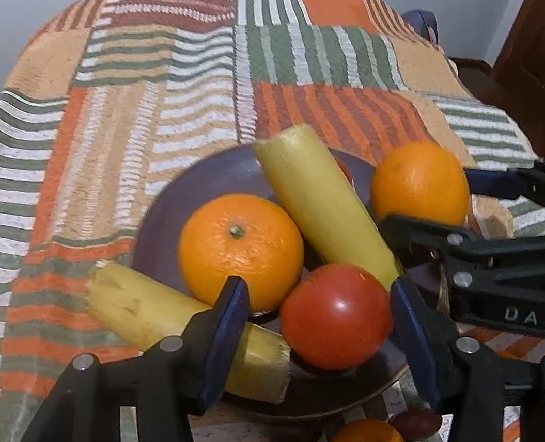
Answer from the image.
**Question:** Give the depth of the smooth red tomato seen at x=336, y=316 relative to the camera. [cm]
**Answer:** Depth: 11.4 cm.

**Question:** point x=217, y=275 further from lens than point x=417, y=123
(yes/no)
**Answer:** no

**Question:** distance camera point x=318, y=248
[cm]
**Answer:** I'd say 16.8 cm.

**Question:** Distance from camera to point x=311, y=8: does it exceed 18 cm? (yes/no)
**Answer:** yes

